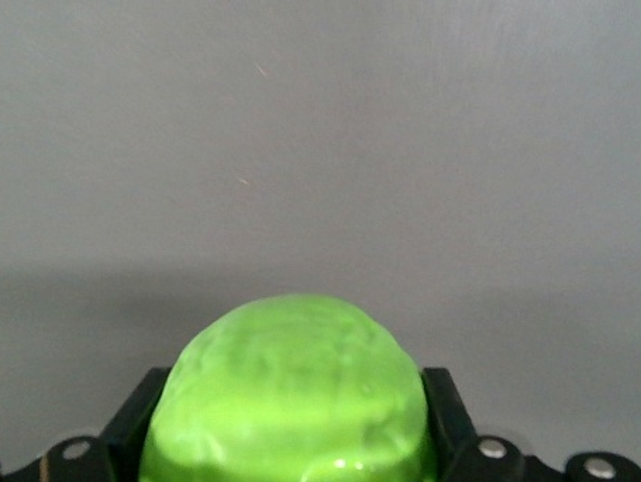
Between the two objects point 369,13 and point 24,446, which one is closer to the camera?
point 369,13

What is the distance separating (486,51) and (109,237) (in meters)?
0.248

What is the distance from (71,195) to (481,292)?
25.3cm

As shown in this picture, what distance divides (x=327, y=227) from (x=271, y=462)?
0.213m

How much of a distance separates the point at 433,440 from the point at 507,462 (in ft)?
0.075

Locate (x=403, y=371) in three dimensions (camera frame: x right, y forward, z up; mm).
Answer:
(22, 148, -35)

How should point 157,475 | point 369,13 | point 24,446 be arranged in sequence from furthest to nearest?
1. point 24,446
2. point 369,13
3. point 157,475

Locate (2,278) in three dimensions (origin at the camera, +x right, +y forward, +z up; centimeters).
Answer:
(-19.6, 33.7, -2.3)

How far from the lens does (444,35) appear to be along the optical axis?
0.303m

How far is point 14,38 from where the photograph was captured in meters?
0.311

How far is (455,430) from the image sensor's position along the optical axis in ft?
0.404

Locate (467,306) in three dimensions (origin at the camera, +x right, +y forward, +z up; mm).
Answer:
(88, 331, -39)

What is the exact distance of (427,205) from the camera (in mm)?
320

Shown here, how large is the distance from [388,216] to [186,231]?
0.396 feet

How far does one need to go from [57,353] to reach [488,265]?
27.1 cm

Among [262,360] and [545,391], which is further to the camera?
[545,391]

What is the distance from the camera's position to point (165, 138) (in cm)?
31.9

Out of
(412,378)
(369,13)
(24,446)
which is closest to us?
(412,378)

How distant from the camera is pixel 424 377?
0.146 metres

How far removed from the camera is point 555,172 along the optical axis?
314 mm

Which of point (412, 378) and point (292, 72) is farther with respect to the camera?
point (292, 72)

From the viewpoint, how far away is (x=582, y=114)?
308 mm

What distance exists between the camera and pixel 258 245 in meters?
0.328
